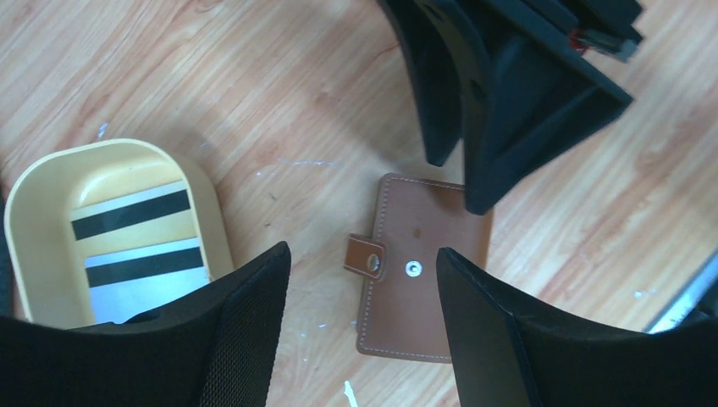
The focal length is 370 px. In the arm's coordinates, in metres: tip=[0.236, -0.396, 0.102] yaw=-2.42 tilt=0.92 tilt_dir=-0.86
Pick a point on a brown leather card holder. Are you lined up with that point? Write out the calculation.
Brown leather card holder: at (425, 222)
Going straight down, the gripper lands at: (364, 245)
Gap right in the picture ≈ 0.035 m
Gap up in the picture ≈ 0.014 m
Picture right, in the arm's axes = (cos(yaw), sin(yaw)) = (cos(-2.42), sin(-2.42)) = (-0.751, -0.661)
Picture up, in the arm's axes = (-sin(yaw), cos(yaw)) = (0.661, -0.751)
Move = gap right × picture right + gap up × picture up = 0.035 × (-0.751, -0.661) + 0.014 × (0.661, -0.751) = (-0.017, -0.034) m
Target = tip + move = (0.236, -0.396) + (-0.017, -0.034) = (0.219, -0.430) m
Length of the move = √((-0.017)² + (-0.034)²) = 0.038 m
Lined up (within 0.02 m)? 0.038 ≥ 0.02, so no
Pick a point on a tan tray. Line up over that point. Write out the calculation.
Tan tray: at (115, 235)
Going straight down, the gripper lands at: (364, 245)
Gap right in the picture ≈ -0.157 m
Gap up in the picture ≈ 0.002 m
Picture right, in the arm's axes = (cos(yaw), sin(yaw)) = (cos(-2.42), sin(-2.42)) = (-0.751, -0.661)
Picture up, in the arm's axes = (-sin(yaw), cos(yaw)) = (0.661, -0.751)
Move = gap right × picture right + gap up × picture up = -0.157 × (-0.751, -0.661) + 0.002 × (0.661, -0.751) = (0.119, 0.102) m
Target = tip + move = (0.236, -0.396) + (0.119, 0.102) = (0.355, -0.294) m
Length of the move = √(0.119² + 0.102²) = 0.157 m
Lined up to begin with (within 0.02 m)? 0.157 ≥ 0.02, so no
